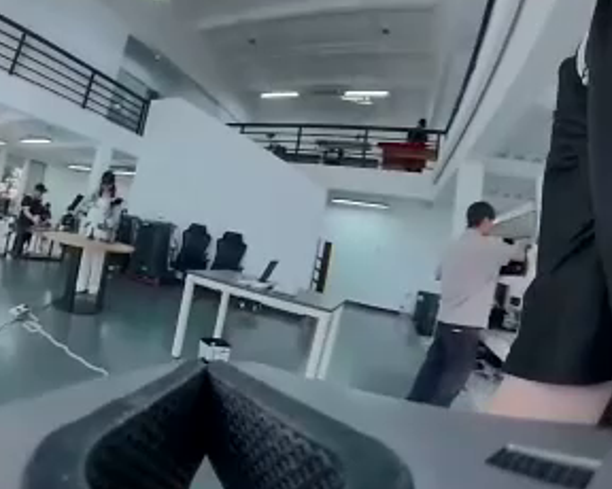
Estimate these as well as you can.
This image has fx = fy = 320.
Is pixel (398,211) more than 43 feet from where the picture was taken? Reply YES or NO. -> NO
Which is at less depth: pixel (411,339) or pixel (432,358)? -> pixel (432,358)
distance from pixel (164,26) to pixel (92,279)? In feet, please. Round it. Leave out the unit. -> 20
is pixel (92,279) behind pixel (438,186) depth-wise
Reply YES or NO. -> NO
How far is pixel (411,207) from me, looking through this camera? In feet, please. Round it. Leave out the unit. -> 22
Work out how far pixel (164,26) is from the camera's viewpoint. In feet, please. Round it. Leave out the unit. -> 19
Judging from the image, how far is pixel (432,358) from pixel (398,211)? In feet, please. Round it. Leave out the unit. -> 15
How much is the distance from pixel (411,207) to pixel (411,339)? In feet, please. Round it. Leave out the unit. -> 9
